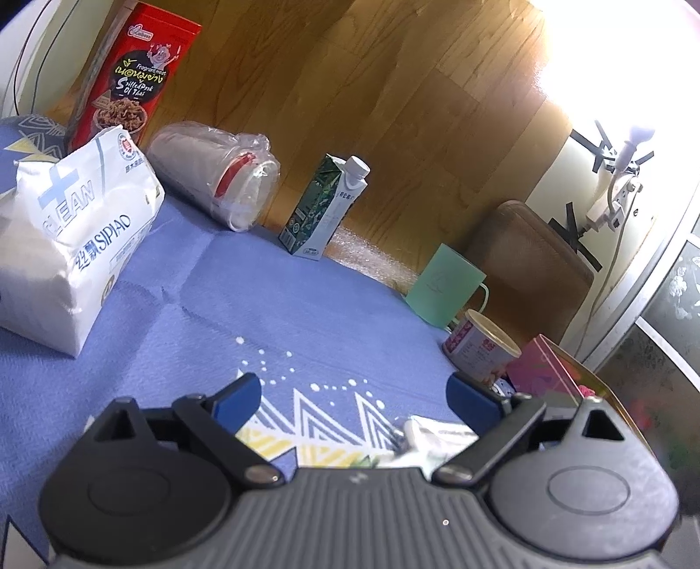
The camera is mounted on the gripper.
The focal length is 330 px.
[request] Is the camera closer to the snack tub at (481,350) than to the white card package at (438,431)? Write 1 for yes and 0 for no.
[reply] 0
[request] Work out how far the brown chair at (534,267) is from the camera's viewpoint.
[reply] 0.521 m
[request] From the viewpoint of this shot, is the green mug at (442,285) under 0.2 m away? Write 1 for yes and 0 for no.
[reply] 0
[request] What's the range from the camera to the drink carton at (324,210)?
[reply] 0.347 m
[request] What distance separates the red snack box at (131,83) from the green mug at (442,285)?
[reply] 0.446 m
